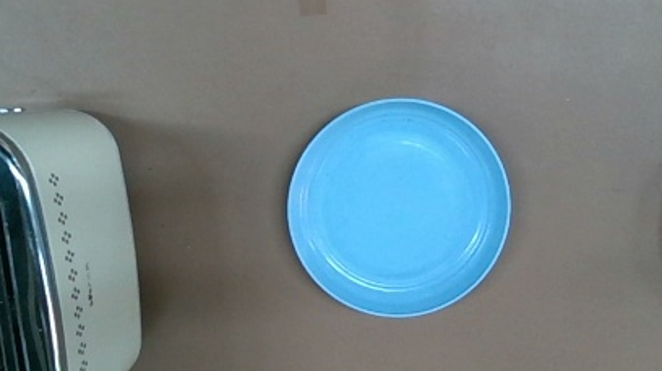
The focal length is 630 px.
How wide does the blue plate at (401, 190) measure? About 200 mm.
